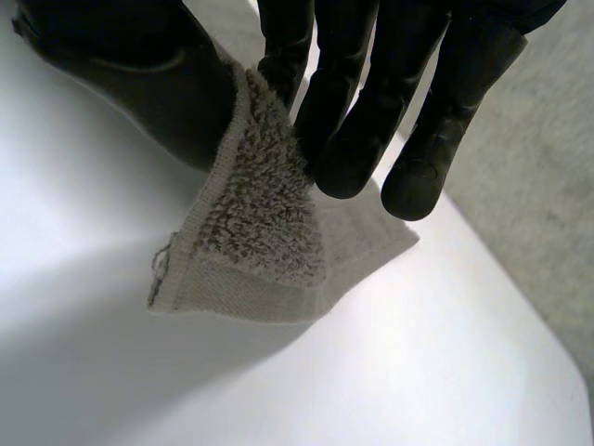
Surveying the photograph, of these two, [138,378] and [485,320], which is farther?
[485,320]

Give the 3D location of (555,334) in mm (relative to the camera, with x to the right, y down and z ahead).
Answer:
(428, 186, 592)

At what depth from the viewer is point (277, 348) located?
22.7 cm

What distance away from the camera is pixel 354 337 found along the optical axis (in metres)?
0.28

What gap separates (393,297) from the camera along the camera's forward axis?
1.118 ft

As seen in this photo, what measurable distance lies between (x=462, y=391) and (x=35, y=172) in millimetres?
374

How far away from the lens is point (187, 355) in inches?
7.50

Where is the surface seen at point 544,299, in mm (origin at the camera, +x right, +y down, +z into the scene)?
(410, 130, 592)

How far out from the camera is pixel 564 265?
565 mm

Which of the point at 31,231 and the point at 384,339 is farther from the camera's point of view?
the point at 384,339

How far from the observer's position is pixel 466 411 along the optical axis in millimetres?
321

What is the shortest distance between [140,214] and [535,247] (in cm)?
60.4

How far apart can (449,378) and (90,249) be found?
0.31 m

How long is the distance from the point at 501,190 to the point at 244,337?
0.54 meters

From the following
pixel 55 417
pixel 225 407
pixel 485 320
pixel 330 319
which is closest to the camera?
pixel 55 417

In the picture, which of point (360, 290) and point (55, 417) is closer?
point (55, 417)

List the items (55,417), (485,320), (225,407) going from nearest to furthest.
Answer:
(55,417) → (225,407) → (485,320)

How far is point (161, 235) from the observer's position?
221 mm

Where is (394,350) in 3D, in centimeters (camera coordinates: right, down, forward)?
(8.3, 10.7, 29.9)

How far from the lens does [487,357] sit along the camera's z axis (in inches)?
16.06

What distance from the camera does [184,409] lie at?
17.6 centimetres

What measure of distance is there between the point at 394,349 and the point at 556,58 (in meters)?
0.50

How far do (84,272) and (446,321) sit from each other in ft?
1.15
